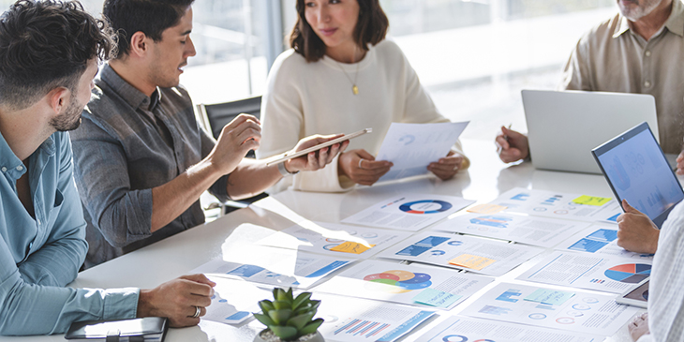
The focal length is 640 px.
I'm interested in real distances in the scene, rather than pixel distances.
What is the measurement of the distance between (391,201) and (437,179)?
1.09 feet

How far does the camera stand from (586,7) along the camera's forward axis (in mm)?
4625

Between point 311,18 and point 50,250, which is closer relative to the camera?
point 50,250

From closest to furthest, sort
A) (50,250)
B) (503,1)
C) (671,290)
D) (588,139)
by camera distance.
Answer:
(671,290)
(50,250)
(588,139)
(503,1)

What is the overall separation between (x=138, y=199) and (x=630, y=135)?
4.37ft

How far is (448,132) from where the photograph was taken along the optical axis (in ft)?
7.42

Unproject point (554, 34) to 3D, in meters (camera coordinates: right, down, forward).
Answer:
(1.60, -1.03, 4.80)

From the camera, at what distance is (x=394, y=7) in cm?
513

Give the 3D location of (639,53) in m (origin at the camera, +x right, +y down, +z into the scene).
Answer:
(1.18, -0.46, 2.53)

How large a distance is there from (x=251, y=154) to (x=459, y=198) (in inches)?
49.8

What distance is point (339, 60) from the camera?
258cm

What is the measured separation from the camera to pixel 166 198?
5.82 ft

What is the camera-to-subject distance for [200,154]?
221 cm

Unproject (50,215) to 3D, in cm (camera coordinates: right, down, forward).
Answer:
(-67, 10, 145)

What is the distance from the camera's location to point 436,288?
1.40m

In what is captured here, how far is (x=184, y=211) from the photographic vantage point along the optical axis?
1.88 m

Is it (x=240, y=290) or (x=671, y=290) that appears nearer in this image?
(x=671, y=290)

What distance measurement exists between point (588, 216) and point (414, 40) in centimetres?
366

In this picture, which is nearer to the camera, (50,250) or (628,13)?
(50,250)

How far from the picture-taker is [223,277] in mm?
1519

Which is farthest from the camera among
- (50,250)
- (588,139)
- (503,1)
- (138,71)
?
(503,1)

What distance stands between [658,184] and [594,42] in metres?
1.08

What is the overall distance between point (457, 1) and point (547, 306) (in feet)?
13.4
